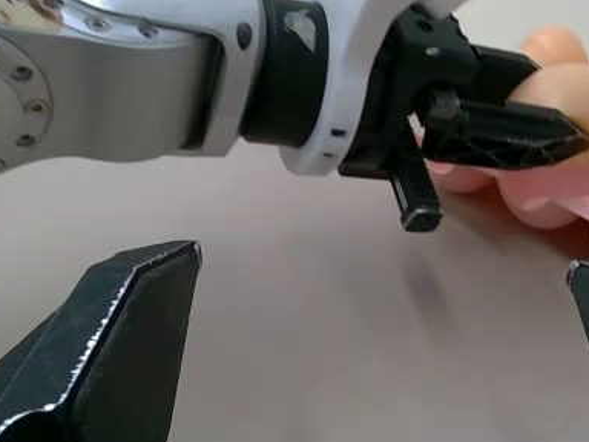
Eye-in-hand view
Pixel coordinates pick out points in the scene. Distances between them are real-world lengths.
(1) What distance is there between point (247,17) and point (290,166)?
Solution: Approx. 2.3 in
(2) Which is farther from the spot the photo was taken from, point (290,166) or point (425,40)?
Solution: Point (290,166)
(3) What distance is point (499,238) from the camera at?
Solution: Approx. 10.8 in
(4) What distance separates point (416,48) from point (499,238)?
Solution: Approx. 4.8 in
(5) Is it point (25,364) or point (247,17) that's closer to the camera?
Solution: Point (25,364)
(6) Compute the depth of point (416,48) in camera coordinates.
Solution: Approx. 7.3 in
